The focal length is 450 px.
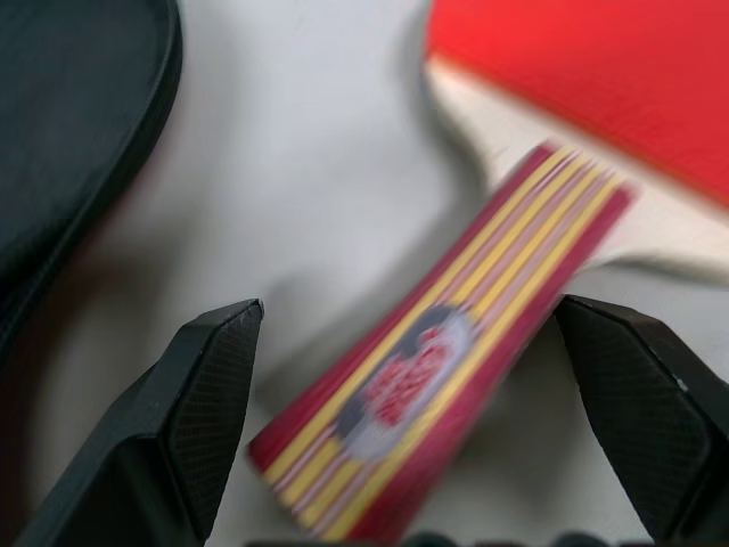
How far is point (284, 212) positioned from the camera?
0.402 ft

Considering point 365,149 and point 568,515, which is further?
point 365,149

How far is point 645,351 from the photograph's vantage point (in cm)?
7.1

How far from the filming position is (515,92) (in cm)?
12.7

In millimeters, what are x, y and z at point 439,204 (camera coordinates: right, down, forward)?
(22, -18, 121)

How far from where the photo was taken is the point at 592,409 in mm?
84

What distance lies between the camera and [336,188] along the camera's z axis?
0.124 m

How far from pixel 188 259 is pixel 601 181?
10.4 cm

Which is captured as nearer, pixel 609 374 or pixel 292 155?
pixel 609 374

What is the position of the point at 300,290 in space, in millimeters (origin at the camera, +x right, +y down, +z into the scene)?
(-15, 4, 113)

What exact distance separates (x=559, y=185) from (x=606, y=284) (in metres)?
0.029

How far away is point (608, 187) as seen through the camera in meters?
0.102

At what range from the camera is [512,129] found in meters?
0.122

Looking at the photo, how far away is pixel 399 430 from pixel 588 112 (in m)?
0.102

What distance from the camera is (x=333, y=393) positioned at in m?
0.086

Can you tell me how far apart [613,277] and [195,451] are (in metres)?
0.103

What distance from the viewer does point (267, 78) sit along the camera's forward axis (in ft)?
0.467

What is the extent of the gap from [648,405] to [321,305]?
0.069 metres

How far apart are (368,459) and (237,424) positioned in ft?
0.083

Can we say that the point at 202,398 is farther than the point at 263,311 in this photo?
No

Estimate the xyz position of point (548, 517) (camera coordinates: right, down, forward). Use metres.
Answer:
(0.037, 0.048, 0.087)
